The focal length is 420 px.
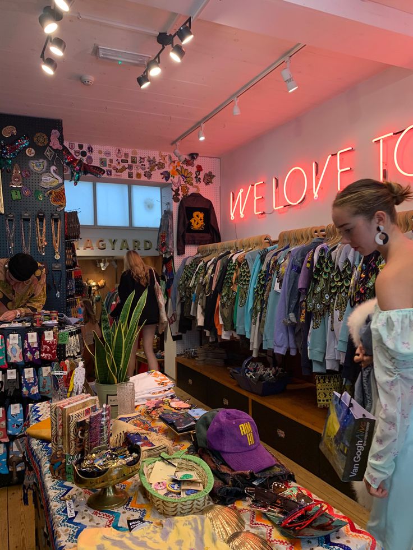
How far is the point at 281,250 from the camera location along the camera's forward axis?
3.97m

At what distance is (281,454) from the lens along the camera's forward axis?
3459mm

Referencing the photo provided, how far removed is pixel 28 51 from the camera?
10.3 ft

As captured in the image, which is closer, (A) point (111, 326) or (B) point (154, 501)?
(B) point (154, 501)

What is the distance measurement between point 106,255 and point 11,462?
5394mm

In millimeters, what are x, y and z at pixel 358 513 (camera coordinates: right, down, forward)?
(964, 1513, 2662)

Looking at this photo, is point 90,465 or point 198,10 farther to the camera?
point 198,10

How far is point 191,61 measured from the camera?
3.34 meters

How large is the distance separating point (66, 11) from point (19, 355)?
217 centimetres

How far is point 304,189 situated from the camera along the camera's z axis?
4.42 metres

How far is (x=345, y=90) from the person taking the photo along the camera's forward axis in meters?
3.92

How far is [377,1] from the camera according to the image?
8.19ft

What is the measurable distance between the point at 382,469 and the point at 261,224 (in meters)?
4.03

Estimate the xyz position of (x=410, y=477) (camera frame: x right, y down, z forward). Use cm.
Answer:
(70, 69, 143)

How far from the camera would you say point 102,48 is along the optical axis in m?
3.11

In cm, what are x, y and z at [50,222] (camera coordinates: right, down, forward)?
(-170, -57, 458)

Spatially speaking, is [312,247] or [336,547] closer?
[336,547]

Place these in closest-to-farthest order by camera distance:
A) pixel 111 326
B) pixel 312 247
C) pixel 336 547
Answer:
pixel 336 547, pixel 111 326, pixel 312 247

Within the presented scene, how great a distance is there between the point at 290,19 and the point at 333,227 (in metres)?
1.66

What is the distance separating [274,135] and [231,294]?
2001mm

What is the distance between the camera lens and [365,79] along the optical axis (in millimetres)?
3693

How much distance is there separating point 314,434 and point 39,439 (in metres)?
2.05

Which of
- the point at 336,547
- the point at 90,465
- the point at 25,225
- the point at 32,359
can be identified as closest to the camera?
the point at 336,547
